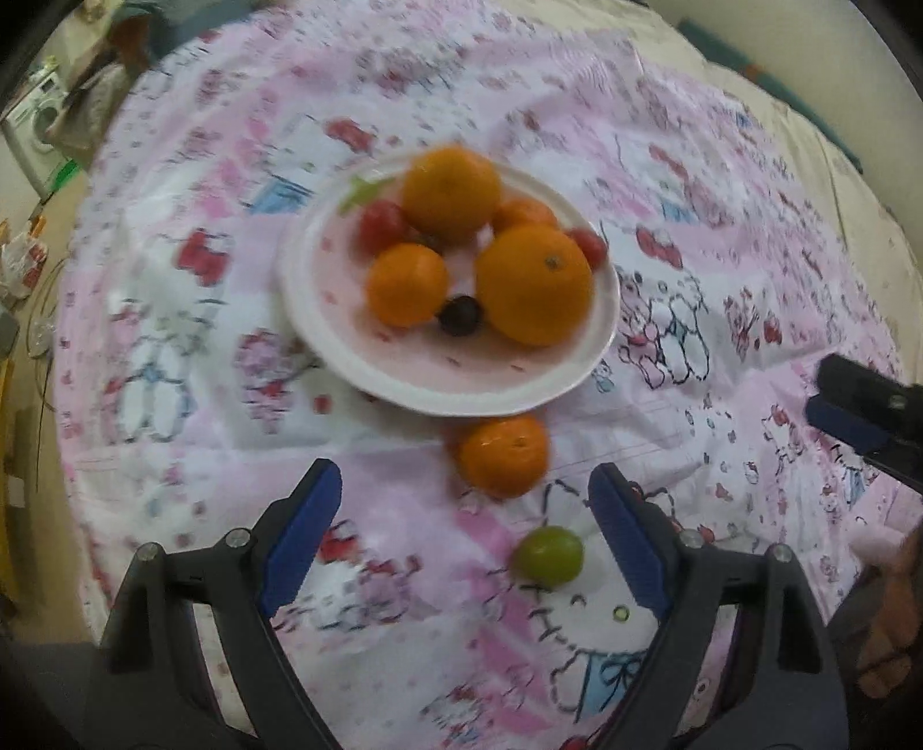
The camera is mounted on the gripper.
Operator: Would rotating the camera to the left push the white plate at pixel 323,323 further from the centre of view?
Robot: no
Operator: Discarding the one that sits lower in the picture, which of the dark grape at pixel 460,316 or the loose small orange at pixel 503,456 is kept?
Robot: the dark grape
